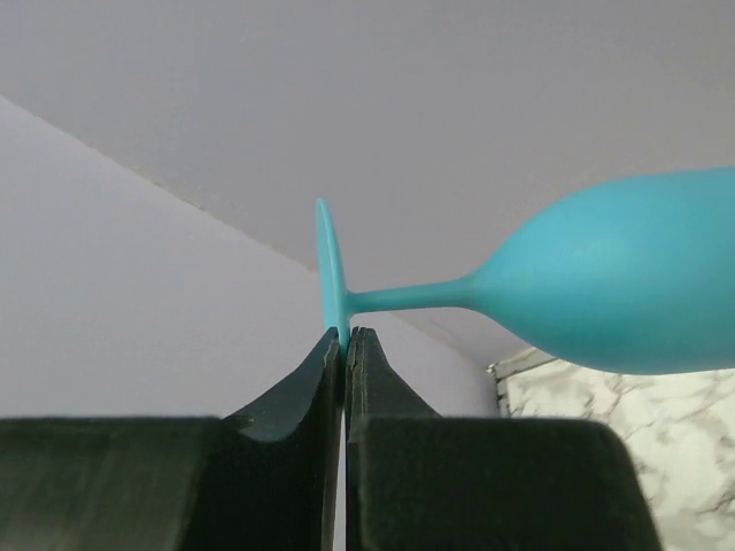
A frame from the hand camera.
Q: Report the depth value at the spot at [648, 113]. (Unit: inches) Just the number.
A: 15.9
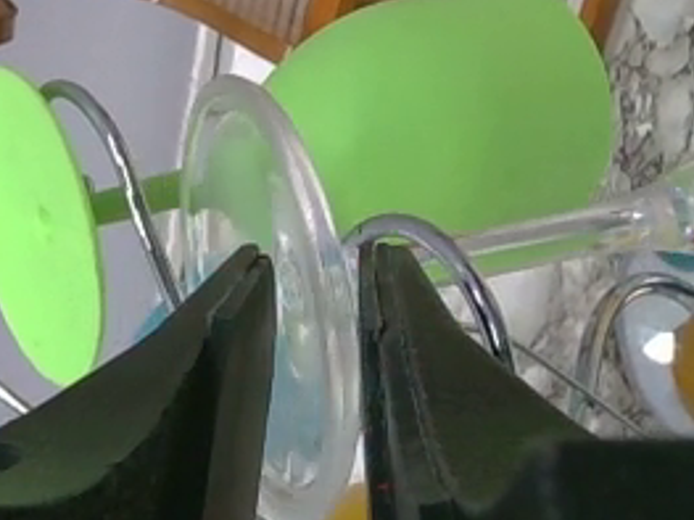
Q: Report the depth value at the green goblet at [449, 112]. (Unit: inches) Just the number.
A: 10.6
